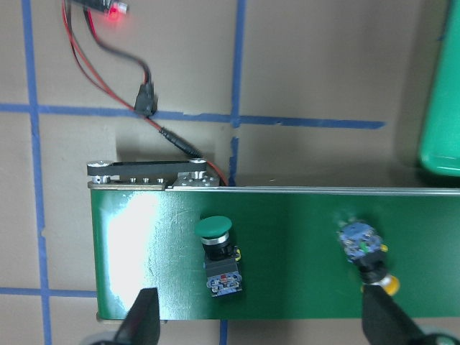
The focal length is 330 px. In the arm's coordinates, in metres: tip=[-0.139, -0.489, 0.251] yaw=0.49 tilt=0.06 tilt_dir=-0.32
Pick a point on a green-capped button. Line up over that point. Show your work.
Green-capped button: at (213, 226)
Spot straight below the gripper: (237, 200)
Offset right in the picture ≈ -0.027 m
Offset up in the picture ≈ -0.027 m
Picture right, in the arm's axes = (cos(yaw), sin(yaw)) = (cos(0.49), sin(0.49)) = (0.882, 0.471)
Picture up, in the arm's axes = (-sin(yaw), cos(yaw)) = (-0.471, 0.882)
Move = offset right × picture right + offset up × picture up = -0.027 × (0.882, 0.471) + (-0.027) × (-0.471, 0.882) = (-0.011, -0.037) m
Target = tip + move = (-0.139, -0.489) + (-0.011, -0.037) = (-0.150, -0.526) m
Length of the move = √((-0.011)² + (-0.037)²) = 0.039 m
Lined up already (within 0.02 m)? 0.039 ≥ 0.02, so no
